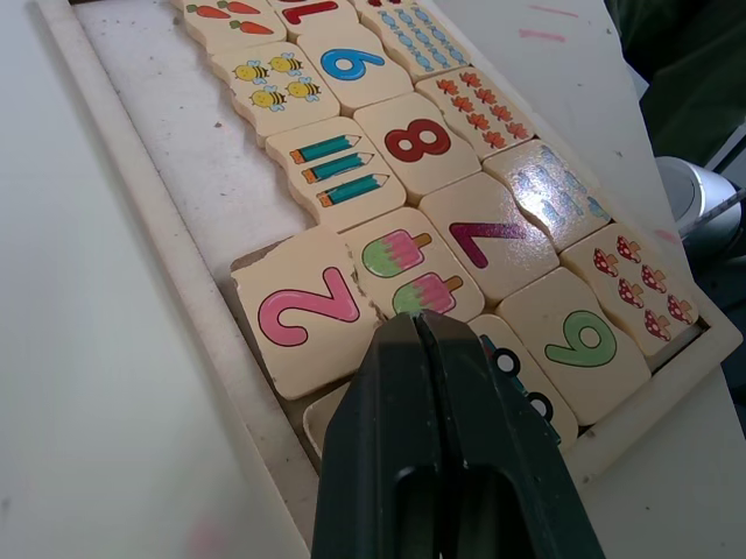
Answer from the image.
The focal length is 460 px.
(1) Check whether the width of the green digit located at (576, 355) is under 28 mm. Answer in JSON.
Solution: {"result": true}
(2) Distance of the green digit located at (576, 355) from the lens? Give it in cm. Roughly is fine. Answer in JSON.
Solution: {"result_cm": 11}
